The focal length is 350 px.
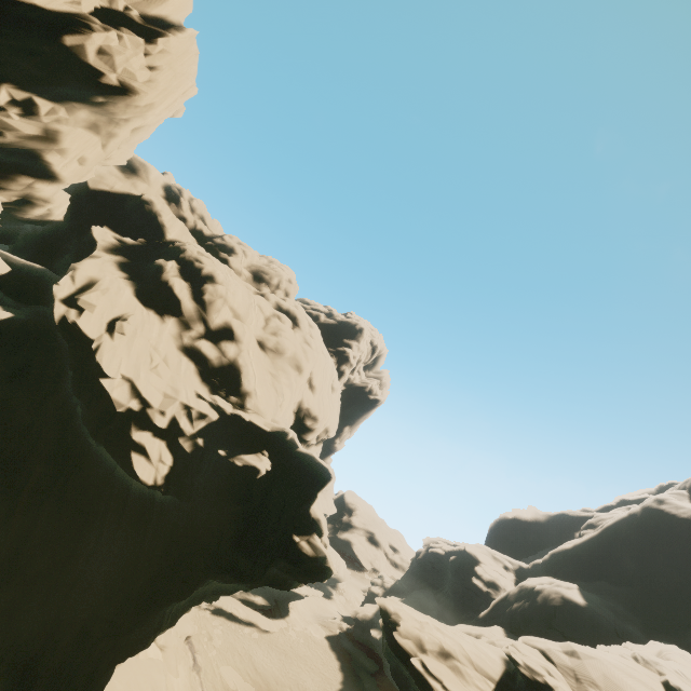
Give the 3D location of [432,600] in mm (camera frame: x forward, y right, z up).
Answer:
(51688, 13003, -38200)

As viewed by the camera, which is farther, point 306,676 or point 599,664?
point 306,676

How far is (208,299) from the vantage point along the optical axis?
26531 millimetres

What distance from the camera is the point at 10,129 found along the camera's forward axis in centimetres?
2023

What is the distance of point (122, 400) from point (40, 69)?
58.6 feet

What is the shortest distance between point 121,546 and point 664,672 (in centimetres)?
2978

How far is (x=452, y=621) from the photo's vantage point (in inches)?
1965

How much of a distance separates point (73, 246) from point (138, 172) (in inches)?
613

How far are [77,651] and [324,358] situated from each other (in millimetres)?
25390

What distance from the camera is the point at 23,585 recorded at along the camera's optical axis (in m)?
13.8

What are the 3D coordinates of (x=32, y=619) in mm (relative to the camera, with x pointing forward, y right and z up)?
(13773, -12461, -10911)

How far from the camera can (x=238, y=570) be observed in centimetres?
1630

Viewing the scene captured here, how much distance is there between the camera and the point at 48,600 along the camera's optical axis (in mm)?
14273

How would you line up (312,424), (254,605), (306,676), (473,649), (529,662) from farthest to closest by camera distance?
(254,605) > (306,676) > (312,424) > (473,649) > (529,662)

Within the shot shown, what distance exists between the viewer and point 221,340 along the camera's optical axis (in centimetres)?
2542

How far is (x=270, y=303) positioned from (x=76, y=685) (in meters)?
28.2

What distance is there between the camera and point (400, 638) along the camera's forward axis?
21.6 meters

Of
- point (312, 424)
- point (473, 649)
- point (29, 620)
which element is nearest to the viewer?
point (29, 620)

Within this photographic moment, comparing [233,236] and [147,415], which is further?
[233,236]

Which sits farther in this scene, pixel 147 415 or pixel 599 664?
pixel 599 664

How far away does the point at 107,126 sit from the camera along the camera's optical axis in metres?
23.3

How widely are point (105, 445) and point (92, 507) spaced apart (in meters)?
3.14

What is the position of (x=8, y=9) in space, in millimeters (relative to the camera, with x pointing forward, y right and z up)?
(15766, -15396, 15347)
